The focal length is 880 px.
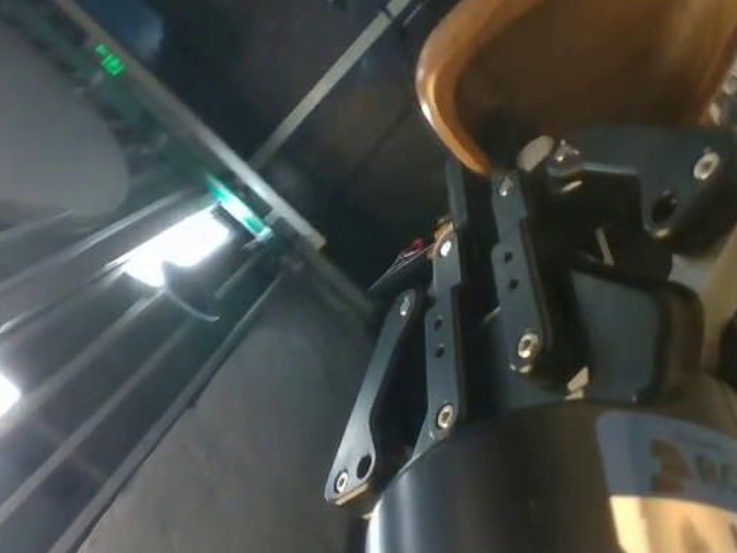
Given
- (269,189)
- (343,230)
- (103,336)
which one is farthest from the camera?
(343,230)

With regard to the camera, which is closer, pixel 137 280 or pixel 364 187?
pixel 137 280

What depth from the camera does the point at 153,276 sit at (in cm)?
350.9

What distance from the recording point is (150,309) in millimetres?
3384

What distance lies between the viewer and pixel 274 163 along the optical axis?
15.616 ft

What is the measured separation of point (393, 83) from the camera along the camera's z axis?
14.846 feet

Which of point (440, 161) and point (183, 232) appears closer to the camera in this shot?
point (183, 232)

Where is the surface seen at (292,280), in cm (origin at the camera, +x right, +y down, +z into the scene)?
(-38.4, 2.2, 444.5)

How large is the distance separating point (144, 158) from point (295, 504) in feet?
6.753

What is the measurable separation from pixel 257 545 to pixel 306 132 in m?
2.510

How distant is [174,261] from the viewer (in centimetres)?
367.9

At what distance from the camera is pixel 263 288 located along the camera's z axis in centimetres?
421.7

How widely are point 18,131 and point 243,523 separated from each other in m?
1.851

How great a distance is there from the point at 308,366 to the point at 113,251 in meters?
1.012

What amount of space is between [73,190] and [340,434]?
1.470 m

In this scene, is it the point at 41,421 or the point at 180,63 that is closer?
the point at 41,421

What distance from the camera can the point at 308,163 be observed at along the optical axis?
4.790m

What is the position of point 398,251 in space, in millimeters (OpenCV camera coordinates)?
(167, -139, 4933)

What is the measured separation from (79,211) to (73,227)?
7.1 cm

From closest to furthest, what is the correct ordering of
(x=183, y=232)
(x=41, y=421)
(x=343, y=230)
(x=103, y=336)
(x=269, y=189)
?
(x=41, y=421) < (x=103, y=336) < (x=183, y=232) < (x=269, y=189) < (x=343, y=230)

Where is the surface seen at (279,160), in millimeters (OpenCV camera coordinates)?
(-481, -627, 4778)

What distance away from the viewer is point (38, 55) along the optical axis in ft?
13.748

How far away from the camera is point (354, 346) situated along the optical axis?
14.510 feet
